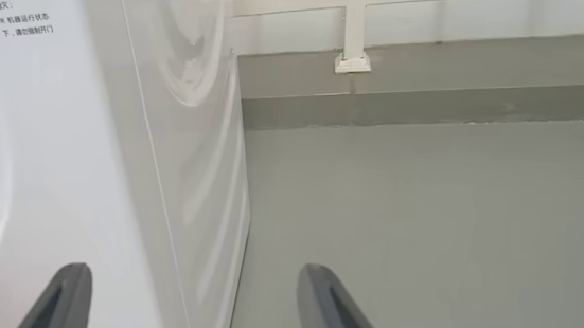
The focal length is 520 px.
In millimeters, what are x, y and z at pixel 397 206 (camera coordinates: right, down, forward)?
(154, 66, 813)

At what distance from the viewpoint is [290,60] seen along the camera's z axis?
3.602 ft

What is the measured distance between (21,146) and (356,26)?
815mm

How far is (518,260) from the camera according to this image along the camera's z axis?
2.338 feet

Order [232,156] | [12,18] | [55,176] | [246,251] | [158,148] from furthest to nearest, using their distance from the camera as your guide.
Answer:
[246,251] > [232,156] > [158,148] > [55,176] > [12,18]

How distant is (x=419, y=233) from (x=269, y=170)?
0.910 feet

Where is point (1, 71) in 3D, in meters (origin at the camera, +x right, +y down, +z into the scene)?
(-0.148, -0.049, 0.245)

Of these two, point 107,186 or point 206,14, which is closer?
point 107,186

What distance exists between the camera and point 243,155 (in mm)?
693

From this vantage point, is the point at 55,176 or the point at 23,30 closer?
the point at 23,30

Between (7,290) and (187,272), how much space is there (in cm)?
13.9

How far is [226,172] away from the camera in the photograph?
1.902 ft

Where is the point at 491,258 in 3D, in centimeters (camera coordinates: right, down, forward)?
(24.9, 12.3, 71.7)

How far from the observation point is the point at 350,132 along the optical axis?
1025 millimetres

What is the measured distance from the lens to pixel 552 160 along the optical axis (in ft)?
2.979

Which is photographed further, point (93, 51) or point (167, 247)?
point (167, 247)

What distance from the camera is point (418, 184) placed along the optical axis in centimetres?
86.1

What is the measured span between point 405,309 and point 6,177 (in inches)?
19.58

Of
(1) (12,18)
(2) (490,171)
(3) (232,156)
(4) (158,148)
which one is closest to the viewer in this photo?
(1) (12,18)

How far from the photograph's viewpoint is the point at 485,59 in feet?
3.519

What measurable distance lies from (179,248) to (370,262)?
0.380 meters

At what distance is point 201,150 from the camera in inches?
18.26

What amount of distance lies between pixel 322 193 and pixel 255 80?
296mm
